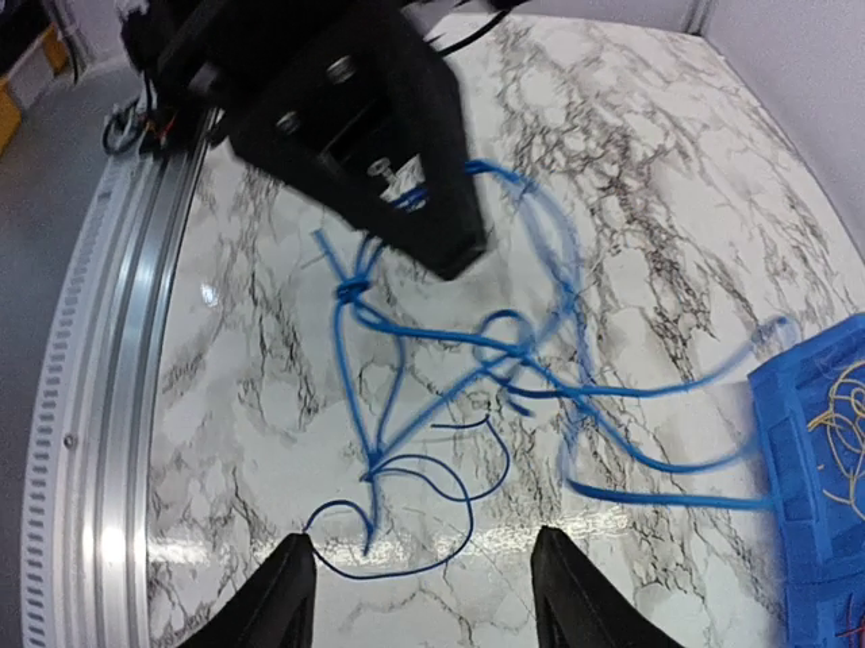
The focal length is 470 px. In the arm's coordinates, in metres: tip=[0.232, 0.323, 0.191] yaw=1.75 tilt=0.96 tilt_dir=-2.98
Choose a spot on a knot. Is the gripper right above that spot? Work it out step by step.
Knot: at (353, 286)
Going straight down, the gripper lands at: (419, 557)
Gap right in the image ≈ -0.045 m
Gap up in the image ≈ 0.184 m
Image right, in the arm's axes = (cos(yaw), sin(yaw)) = (cos(1.75), sin(1.75)) = (-0.178, 0.984)
Image up, in the arm's axes = (-sin(yaw), cos(yaw)) = (-0.984, -0.178)
Move = gap right * image right + gap up * image up = -0.045 * (-0.178, 0.984) + 0.184 * (-0.984, -0.178) = (-0.173, -0.077) m
New position = tip + move = (0.232, 0.323) + (-0.173, -0.077) = (0.059, 0.246) m
Distance to move = sqrt((-0.173)^2 + (-0.077)^2) = 0.189 m
Lined up (within 0.02 m)? 0.189 >= 0.02, so no
